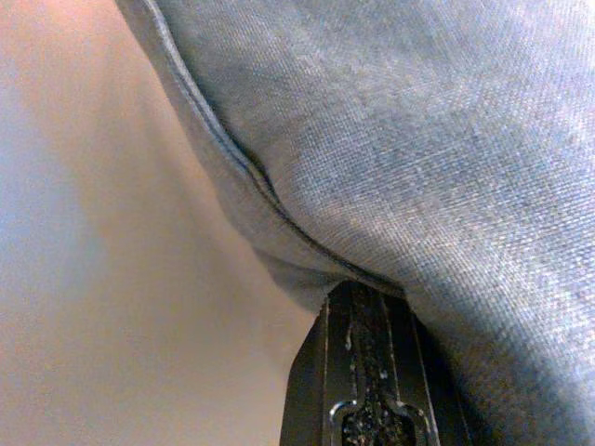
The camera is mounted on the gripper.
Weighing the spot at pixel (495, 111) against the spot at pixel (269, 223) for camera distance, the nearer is the spot at pixel (495, 111).
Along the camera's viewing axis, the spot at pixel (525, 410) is 0.059 m out.
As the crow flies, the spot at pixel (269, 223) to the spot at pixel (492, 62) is 0.062 m.
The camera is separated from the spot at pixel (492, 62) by 0.082 m.
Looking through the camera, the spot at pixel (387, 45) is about 0.087 m away.
